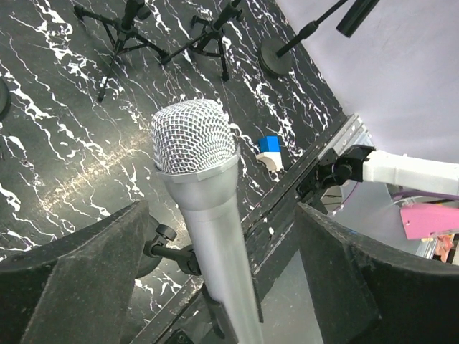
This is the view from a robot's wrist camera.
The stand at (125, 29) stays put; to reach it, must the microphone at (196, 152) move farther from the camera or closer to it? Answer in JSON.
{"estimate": "farther"}
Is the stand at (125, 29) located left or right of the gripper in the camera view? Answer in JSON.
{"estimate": "left"}
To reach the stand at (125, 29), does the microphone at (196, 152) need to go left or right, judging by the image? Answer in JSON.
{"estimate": "left"}
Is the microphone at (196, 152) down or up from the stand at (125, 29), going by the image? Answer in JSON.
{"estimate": "down"}
